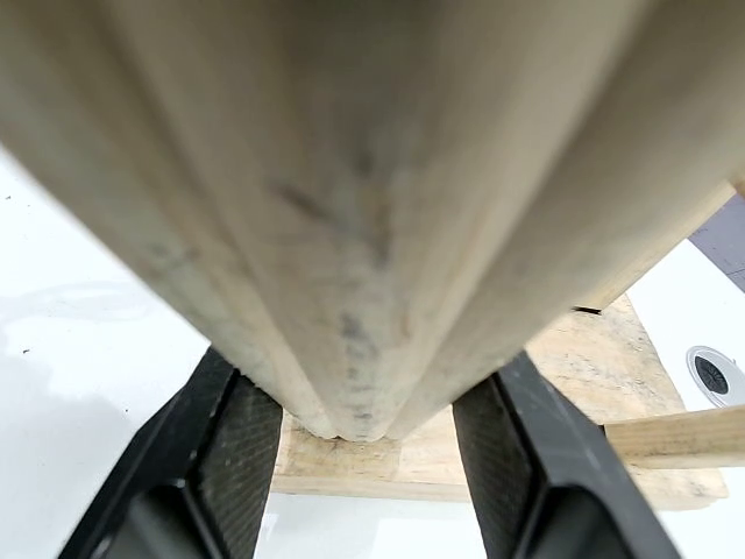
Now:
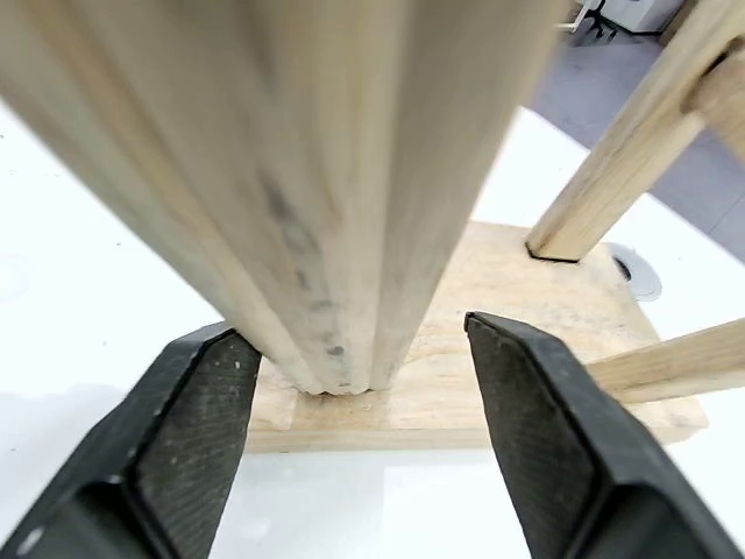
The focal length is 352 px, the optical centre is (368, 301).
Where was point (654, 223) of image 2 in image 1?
out of view
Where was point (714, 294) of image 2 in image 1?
out of view
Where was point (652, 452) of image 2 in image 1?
on the gripper
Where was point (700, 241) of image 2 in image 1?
out of view
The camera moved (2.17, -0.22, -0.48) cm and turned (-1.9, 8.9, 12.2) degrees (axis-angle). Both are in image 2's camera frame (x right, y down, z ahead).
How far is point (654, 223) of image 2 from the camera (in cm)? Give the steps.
Match in image 1: out of view, so can't triangulate
Estimated depth ≈ 33.1 cm
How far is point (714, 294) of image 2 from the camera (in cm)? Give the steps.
Match in image 1: out of view, so can't triangulate
Estimated depth ≈ 28.9 cm
